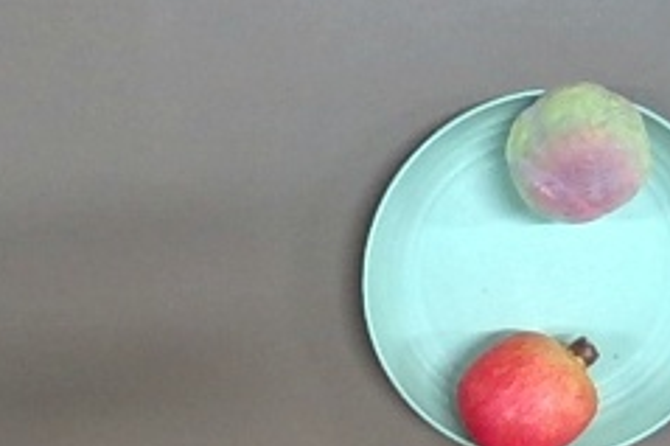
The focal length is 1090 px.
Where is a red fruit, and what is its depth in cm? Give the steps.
Location: (525, 391)
Opposite edges: (458, 398), (598, 398)
Size in pixels = 598 - 458 = 140 px
Physical size ~ 7.9 cm
Distance = focal length * physical size / size in pixels = 1090 * 7.9 / 140 = 61.5 cm
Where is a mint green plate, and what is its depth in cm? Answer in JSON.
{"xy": [469, 267], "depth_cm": 65.0}
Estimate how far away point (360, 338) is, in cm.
66.3
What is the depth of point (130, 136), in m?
0.646
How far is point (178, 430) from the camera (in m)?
0.673
